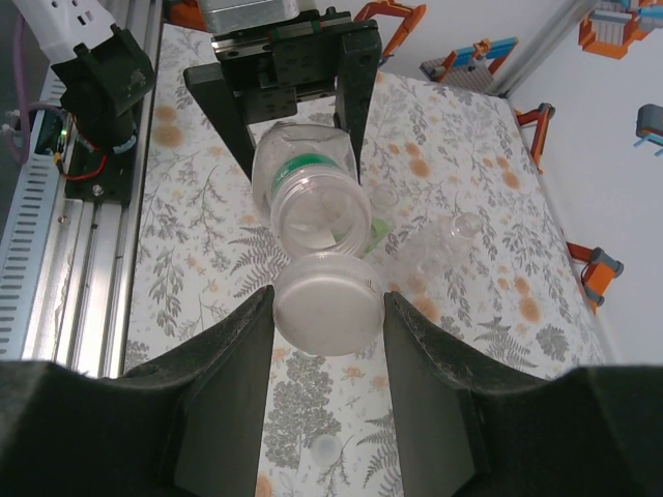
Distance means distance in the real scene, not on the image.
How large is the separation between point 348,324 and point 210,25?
0.455 feet

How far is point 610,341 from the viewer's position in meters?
0.693

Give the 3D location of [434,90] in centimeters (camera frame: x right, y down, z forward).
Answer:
(20.5, -31.8, 82.5)

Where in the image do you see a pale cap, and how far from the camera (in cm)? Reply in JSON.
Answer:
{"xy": [324, 446], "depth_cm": 45.3}

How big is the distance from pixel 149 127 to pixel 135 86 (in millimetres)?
130

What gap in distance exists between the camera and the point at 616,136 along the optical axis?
70.4cm

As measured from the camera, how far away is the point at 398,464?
471 mm

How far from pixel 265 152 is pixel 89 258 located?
350 mm

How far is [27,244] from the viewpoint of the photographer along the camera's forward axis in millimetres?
444

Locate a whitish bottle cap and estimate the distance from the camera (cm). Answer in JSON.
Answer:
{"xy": [326, 302], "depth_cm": 13.6}

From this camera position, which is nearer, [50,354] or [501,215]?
[50,354]

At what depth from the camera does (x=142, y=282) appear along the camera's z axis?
468 millimetres

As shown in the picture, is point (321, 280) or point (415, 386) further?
point (321, 280)

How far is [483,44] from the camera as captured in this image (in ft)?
2.767

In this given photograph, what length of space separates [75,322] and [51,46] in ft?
0.905

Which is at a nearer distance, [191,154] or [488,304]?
[191,154]

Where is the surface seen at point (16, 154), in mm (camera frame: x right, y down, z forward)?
(-376, -109, 478)

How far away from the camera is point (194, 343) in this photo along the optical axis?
94mm

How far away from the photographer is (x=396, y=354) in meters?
0.118
